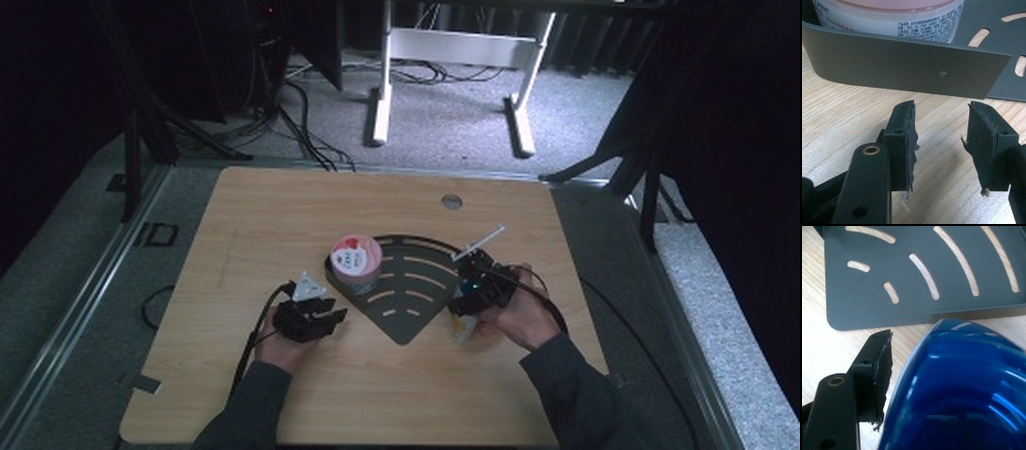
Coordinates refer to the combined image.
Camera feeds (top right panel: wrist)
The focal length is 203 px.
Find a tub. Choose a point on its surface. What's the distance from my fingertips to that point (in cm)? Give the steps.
Where the fingertips would meet: pixel (941, 123), depth: about 11.2 cm
Tub: pixel (888, 16), depth: about 9.4 cm
Ahead = object depth - fingertip depth = 9.4 - 11.2 = -1.8 cm
Right of the fingertips: about -2.7 cm
Down from the fingertips: about -5.1 cm
Straight-line distance = sqrt(ahead^2 + right^2 + down^2) = sqrt((-1.8)^2 + (-2.7)^2 + (-5.1)^2) = 6.0 cm
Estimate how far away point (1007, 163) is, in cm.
7.0
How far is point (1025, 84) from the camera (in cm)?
14.7
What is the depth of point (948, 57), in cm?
10.7
